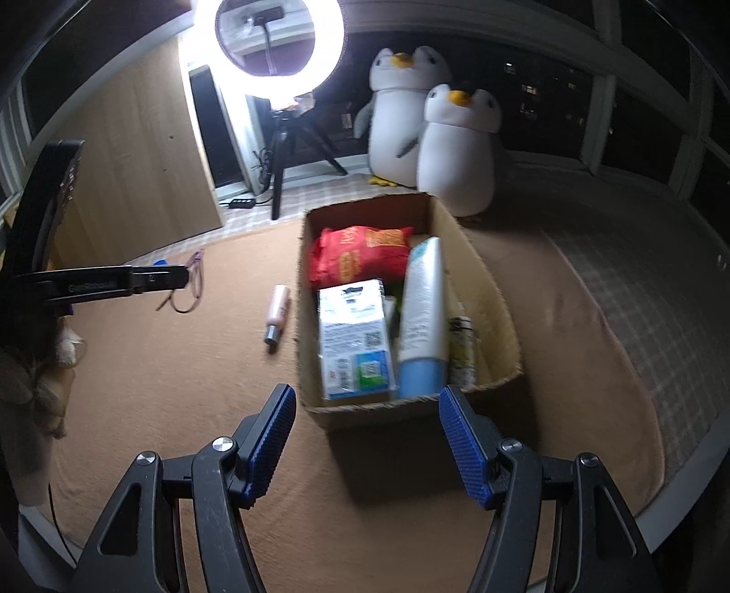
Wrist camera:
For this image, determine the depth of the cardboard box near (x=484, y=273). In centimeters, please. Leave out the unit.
24.8
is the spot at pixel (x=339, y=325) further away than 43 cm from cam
no
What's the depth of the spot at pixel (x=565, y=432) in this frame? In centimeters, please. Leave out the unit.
20.0
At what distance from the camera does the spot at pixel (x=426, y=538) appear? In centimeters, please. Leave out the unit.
16.7
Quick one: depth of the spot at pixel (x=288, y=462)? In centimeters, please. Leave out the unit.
21.7
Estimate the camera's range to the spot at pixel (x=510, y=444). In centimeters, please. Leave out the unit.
7.3
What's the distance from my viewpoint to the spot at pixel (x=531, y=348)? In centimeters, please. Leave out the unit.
25.9
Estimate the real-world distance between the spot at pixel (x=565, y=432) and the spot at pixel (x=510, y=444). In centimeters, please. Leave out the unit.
20.4
